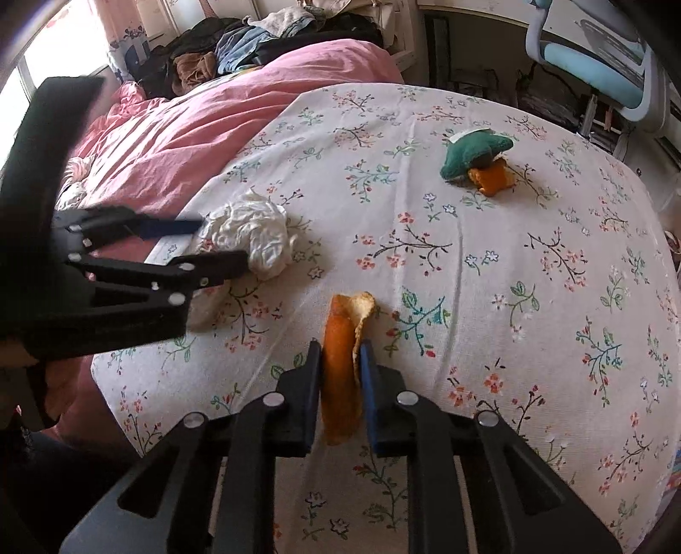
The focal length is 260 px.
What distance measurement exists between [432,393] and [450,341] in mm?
28

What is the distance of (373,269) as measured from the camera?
152mm

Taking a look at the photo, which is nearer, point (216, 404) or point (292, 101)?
point (216, 404)

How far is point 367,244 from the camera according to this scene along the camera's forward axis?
0.531 feet

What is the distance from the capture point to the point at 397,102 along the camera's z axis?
260mm

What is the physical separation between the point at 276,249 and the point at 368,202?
0.247 feet

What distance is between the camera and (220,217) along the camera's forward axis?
15.8 cm

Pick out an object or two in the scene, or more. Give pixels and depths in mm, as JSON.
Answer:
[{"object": "floral bench", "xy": [511, 264], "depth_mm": 137}]

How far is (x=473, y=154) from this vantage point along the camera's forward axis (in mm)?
149

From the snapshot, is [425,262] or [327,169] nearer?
[425,262]

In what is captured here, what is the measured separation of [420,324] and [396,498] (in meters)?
0.088

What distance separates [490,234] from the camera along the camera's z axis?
0.150 meters

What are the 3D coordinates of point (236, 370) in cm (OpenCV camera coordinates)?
(-5.8, 4.7, 13.2)

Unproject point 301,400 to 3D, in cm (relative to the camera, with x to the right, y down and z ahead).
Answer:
(-1.3, 3.7, 7.9)

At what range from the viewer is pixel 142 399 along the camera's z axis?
12.6 cm

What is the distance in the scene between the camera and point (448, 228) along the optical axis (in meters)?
0.158

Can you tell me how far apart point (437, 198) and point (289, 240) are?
11.0 centimetres

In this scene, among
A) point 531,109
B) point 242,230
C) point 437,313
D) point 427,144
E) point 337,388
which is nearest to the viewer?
point 337,388
